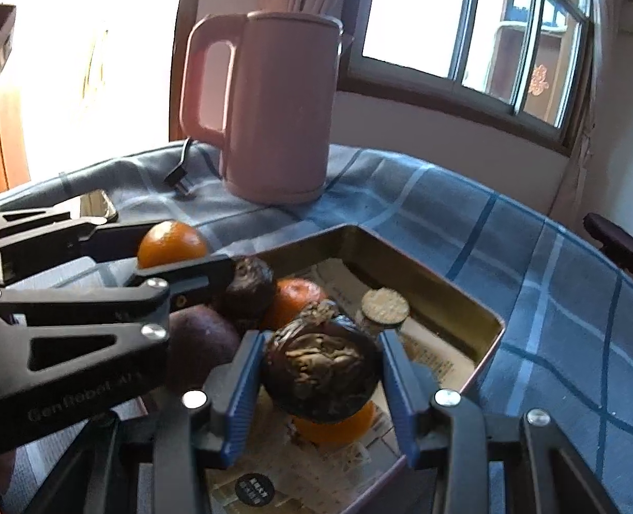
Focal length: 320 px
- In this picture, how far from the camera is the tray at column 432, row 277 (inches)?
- Around 8.4 inches
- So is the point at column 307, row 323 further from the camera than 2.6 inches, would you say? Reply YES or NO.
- YES
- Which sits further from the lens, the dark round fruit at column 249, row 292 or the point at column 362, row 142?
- The point at column 362, row 142
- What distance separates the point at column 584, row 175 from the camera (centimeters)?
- Around 159.6 centimeters
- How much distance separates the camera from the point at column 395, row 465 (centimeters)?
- Around 9.9 centimeters
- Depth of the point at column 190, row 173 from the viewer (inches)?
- Around 15.3 inches
